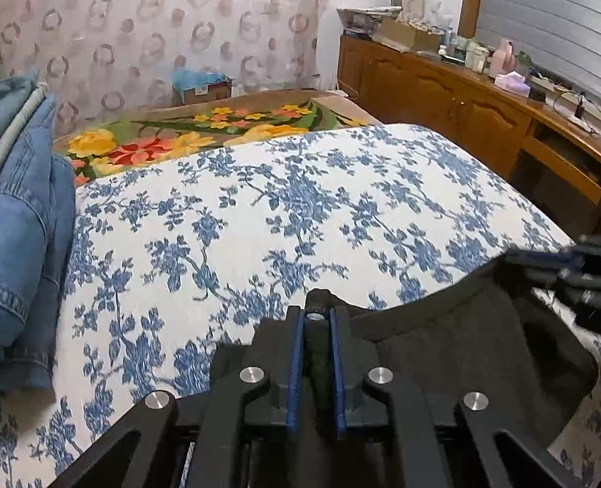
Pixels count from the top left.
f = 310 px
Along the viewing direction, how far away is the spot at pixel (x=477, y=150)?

around 125.0 centimeters

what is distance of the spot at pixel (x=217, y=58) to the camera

around 166.8 centimeters

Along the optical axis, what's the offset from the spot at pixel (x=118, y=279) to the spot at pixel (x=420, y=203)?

around 8.1 centimeters

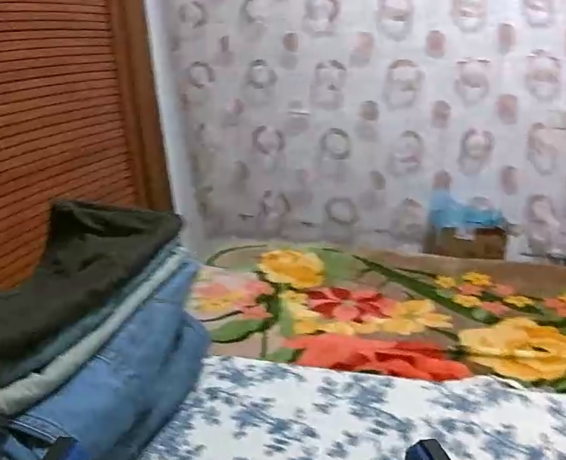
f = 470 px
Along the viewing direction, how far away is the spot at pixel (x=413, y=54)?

around 191.7 centimeters

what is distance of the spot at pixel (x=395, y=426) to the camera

around 39.4 centimeters

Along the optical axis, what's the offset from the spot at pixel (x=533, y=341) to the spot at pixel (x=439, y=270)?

around 40.4 centimeters

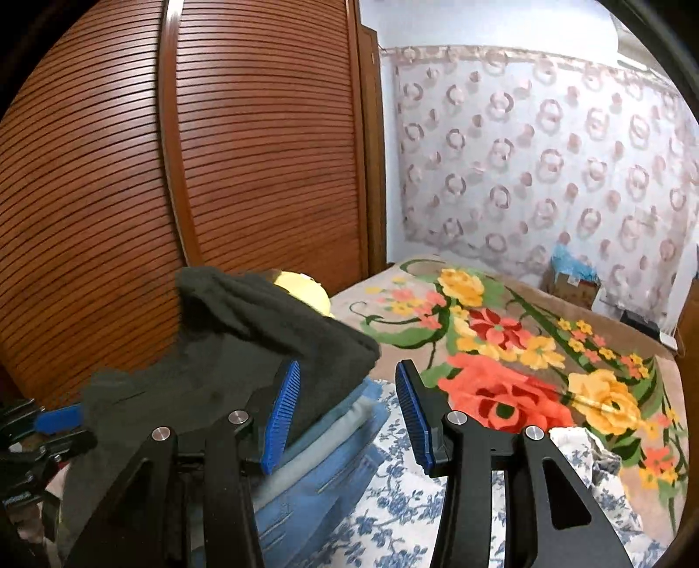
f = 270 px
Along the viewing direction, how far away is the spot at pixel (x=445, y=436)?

around 7.0 centimeters

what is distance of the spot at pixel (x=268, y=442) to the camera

around 6.8 centimeters

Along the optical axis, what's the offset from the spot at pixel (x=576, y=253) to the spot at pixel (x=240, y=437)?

around -115.7 centimeters

